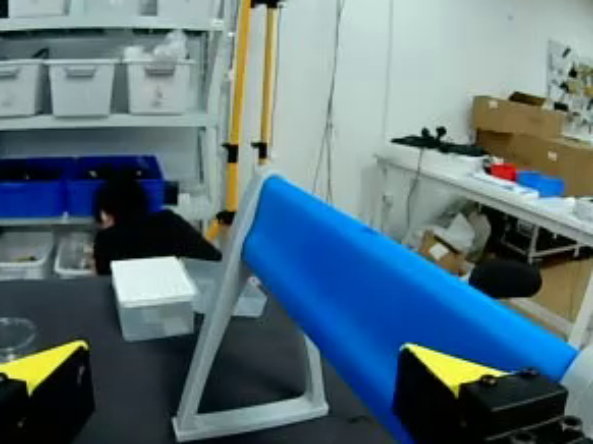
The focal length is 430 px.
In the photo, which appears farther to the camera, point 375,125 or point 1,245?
point 375,125

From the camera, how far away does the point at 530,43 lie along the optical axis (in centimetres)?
329.4

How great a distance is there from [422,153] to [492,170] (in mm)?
402

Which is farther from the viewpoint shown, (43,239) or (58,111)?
(43,239)

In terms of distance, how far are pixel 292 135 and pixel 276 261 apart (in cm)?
233.0

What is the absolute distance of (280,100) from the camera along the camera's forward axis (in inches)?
96.78

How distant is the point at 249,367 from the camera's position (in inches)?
20.32

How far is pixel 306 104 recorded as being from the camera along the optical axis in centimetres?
253.3

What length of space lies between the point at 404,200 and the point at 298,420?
2.695 meters

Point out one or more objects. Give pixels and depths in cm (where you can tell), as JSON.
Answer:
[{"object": "white box", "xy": [151, 298], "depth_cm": 53.1}, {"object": "beaker", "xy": [9, 330]}]

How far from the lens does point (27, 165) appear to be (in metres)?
1.874

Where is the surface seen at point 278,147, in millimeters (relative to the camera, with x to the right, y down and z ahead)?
(-107, -443, 2536)

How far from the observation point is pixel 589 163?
2.718 metres

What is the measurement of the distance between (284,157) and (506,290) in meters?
1.580

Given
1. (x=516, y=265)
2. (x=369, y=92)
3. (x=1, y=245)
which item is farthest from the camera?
(x=369, y=92)

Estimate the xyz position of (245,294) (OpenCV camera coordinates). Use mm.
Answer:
(-74, 107, 628)

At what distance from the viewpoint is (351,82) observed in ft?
8.647

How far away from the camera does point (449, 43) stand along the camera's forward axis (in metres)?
2.887
